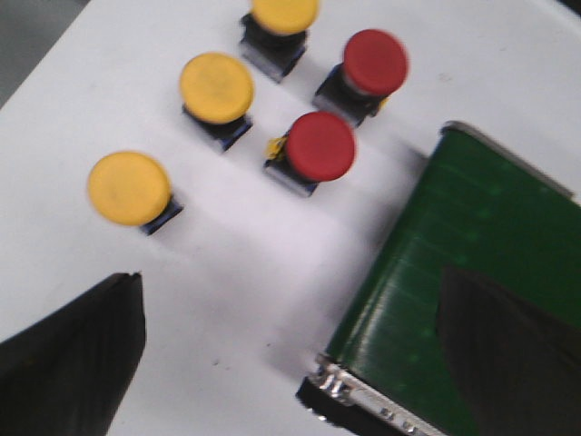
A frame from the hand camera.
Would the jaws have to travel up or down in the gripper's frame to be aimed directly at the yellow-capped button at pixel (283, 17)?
up

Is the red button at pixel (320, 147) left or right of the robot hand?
right

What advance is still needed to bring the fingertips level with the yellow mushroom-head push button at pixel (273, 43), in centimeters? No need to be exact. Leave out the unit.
19

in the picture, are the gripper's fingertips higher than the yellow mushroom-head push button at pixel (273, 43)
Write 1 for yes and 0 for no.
0

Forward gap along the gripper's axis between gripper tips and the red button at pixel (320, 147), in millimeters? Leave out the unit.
130

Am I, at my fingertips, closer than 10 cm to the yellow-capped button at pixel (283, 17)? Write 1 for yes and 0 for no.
0

